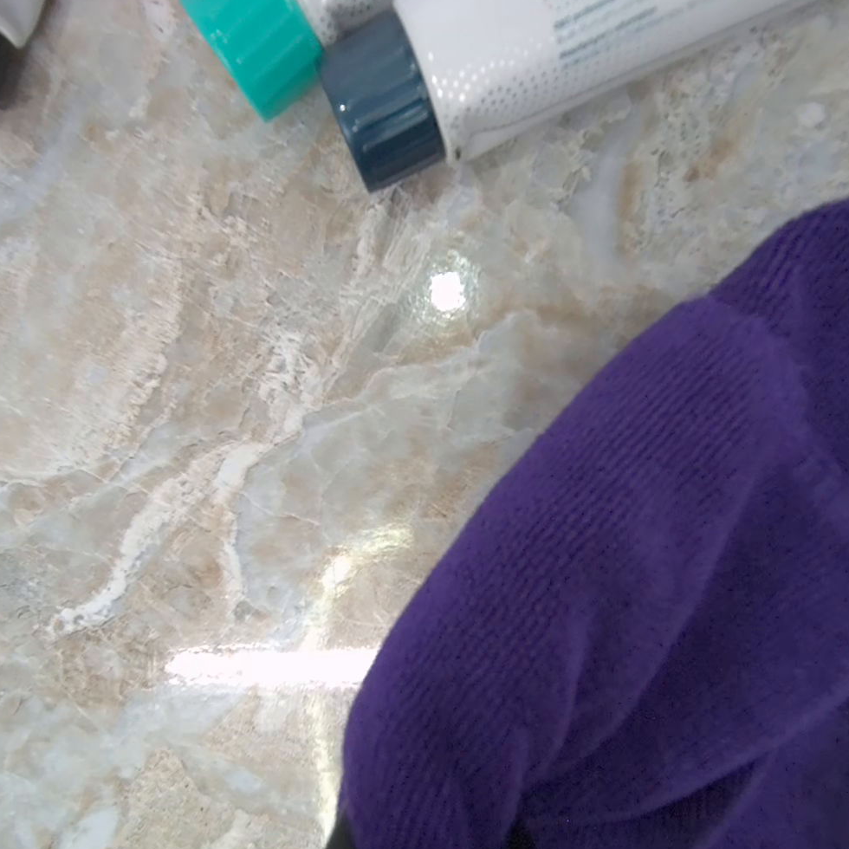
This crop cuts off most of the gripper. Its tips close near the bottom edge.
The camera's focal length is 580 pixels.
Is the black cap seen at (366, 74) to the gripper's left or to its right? left
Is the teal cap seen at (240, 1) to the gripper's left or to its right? left
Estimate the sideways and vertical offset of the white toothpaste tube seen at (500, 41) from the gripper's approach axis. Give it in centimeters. right 0.9 cm, then up 10.9 cm
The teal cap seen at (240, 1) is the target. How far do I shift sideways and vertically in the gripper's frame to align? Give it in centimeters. left 4.3 cm, then up 11.6 cm
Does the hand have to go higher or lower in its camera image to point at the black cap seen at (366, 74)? up
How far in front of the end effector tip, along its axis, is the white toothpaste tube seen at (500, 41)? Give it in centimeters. approximately 7.7 cm
